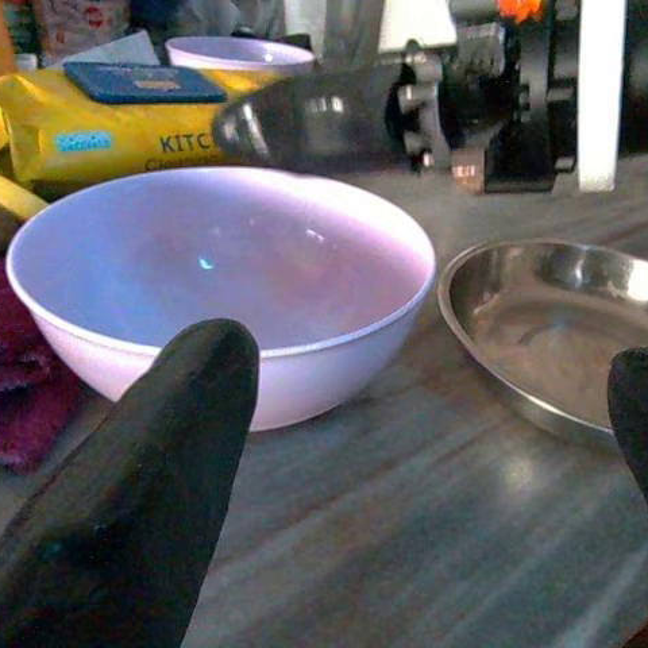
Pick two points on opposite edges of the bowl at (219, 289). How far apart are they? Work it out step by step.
Actual size ≈ 13.1 cm
Edges: (10, 246), (409, 328)
Size in the image = √((409 - 10)² + (328 - 246)²) = 407 px
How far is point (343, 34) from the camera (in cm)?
69.8
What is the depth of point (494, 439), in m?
0.218
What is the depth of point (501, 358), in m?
0.249
